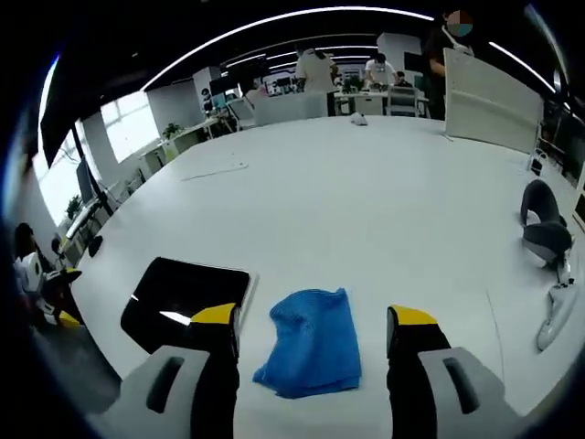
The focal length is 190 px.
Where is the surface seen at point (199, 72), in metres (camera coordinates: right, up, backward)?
(-2.962, 4.317, -3.648)

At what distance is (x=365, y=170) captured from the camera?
1.315ft

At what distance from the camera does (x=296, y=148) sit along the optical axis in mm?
574

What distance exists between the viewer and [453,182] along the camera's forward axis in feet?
1.07

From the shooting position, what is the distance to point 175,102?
3.61 m

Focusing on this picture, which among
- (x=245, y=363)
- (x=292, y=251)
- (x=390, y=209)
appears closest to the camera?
(x=245, y=363)

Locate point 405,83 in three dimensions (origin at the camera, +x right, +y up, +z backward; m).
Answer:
(1.690, 2.306, -2.224)

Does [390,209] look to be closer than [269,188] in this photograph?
Yes

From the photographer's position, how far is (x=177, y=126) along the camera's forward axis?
10.858 feet

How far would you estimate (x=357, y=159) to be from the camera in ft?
1.47

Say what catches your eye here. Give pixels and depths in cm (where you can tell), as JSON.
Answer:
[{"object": "cleaning cloth", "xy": [313, 341], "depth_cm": 14.8}, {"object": "mirror", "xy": [185, 296]}, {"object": "table", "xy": [366, 202], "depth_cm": 31.4}]

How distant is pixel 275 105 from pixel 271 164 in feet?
2.44

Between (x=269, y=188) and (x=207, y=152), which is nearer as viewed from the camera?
(x=269, y=188)

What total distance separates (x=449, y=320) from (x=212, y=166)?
71.5cm

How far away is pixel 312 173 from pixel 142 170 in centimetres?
475.7

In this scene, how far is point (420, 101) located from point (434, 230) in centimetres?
311.5

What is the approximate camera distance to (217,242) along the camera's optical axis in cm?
29.3

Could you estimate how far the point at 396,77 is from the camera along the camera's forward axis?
2228mm
